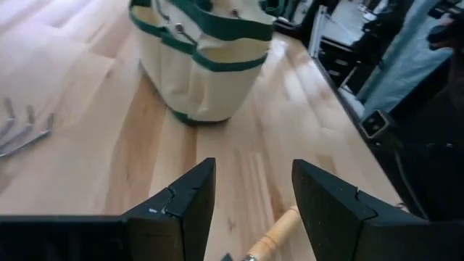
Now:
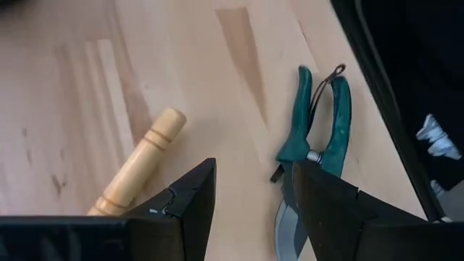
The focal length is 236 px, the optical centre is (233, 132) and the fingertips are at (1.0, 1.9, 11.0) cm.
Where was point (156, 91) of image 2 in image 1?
[285, 189]
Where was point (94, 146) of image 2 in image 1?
[251, 209]
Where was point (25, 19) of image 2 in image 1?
[223, 132]
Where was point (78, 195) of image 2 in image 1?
[241, 235]
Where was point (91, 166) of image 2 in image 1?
[249, 221]
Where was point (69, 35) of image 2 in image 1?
[241, 145]
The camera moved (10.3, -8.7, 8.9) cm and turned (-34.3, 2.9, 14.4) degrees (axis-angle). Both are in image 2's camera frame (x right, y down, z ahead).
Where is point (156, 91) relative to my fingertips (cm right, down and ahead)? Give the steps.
In image 1: (285, 189)
Lens distortion: small
Corrected for the turn = (285, 189) rotated by (34.3, -2.9, -14.4) degrees = (269, 30)
Shift in x = 269 - 156 = 113 px
Pixels from centre = 269 - 233 = 36 px
Depth = (focal length × move right - pixels from centre × move ahead) / shift = (236 × 10.3 - 36 × 8.9) / 113 = (2430.8 - 320.4) / 113 = 2110.4 / 113 = 18.7 cm
Right of the camera = (x - centre x) × depth / focal length = (156 - 233) × 18.7 / 236 = -6.1 cm
Down from the camera = (y - centre y) × depth / focal length = (91 - 132) × 18.7 / 236 = -3.2 cm
Offset = (right, down, depth) - fingertips = (-6.1, -3.2, 18.7) - (1.0, 1.9, 11.0) = (-7.1, -5.1, 7.7) cm
Between the fingers? no
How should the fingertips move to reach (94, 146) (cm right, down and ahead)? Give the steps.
In image 1: (251, 209)
Lens distortion: small
Corrected for the turn = (251, 209) rotated by (34.3, -2.9, -14.4) degrees = (239, 59)
Shift in x = 239 - 94 = 145 px
Pixels from centre = 239 - 233 = 6 px
Depth = (focal length × move right - pixels from centre × move ahead) / shift = (236 × 10.3 - 6 × 8.9) / 145 = (2430.8 - 53.4) / 145 = 2377.4 / 145 = 16.4 cm
Right of the camera = (x - centre x) × depth / focal length = (94 - 233) × 16.4 / 236 = -9.7 cm
Down from the camera = (y - centre y) × depth / focal length = (146 - 132) × 16.4 / 236 = 1.0 cm
Offset = (right, down, depth) - fingertips = (-9.7, 1.0, 16.4) - (1.0, 1.9, 11.0) = (-10.7, -0.9, 5.4) cm
Between the fingers? no
